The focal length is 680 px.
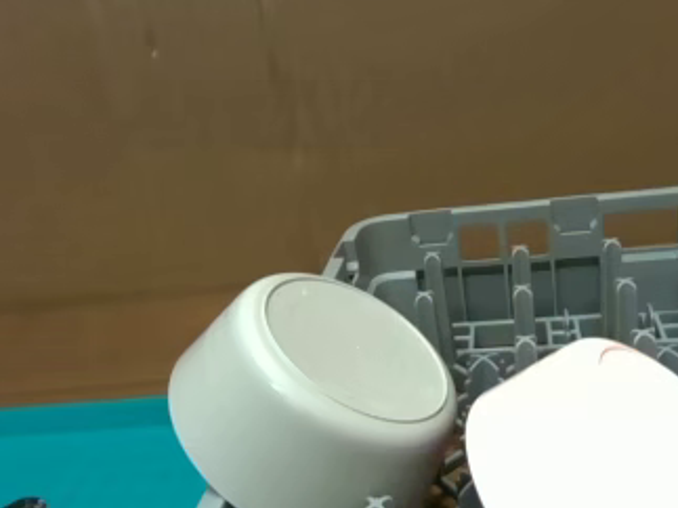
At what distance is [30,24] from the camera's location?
23.45 inches

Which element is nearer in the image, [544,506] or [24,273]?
[544,506]

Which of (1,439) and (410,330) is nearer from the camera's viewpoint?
(410,330)

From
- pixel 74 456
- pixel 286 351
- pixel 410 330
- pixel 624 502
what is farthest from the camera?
pixel 74 456

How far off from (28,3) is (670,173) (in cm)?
55.1

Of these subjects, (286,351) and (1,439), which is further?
(1,439)

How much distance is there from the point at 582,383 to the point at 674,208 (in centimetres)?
24.2

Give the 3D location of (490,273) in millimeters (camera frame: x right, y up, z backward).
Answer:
(103, -14, -457)

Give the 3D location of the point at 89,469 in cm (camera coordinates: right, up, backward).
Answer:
(-15.6, -13.5, -43.0)

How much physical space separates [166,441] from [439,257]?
0.707 ft

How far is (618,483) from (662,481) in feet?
0.042

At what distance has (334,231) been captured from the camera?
0.627 metres

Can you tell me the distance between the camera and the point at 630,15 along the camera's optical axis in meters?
0.512

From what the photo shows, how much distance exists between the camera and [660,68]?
522mm

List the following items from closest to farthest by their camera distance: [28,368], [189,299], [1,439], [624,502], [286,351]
[624,502], [286,351], [1,439], [28,368], [189,299]

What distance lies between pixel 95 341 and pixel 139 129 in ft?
0.627

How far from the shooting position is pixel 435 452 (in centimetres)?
25.6

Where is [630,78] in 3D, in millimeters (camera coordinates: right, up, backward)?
(231, 138, -529)

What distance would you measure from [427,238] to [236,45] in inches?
9.61

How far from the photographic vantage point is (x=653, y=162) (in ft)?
1.808

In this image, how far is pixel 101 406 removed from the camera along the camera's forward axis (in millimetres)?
474

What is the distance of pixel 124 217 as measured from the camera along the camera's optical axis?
656mm

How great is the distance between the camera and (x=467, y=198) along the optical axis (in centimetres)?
59.2
